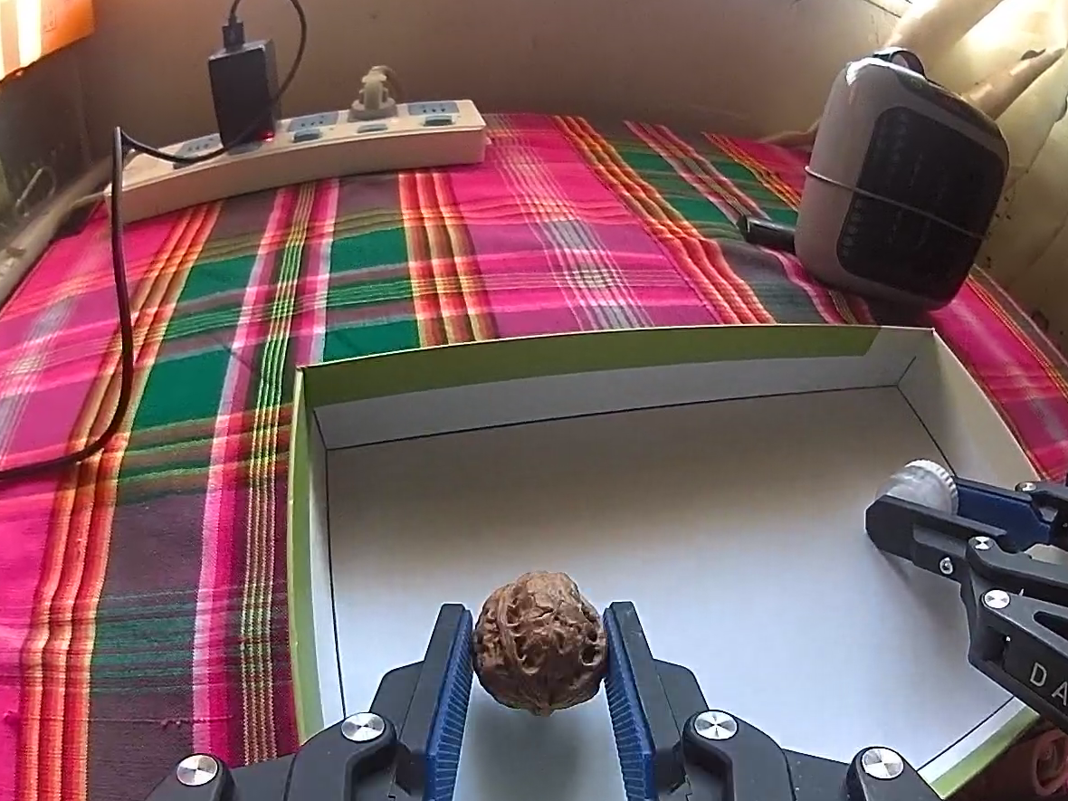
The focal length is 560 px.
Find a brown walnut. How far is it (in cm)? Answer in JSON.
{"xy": [537, 636], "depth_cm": 10.6}
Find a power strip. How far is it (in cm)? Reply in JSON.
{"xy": [426, 134], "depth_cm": 28.6}
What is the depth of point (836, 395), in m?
0.203
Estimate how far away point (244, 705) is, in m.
0.118
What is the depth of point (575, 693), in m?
0.107
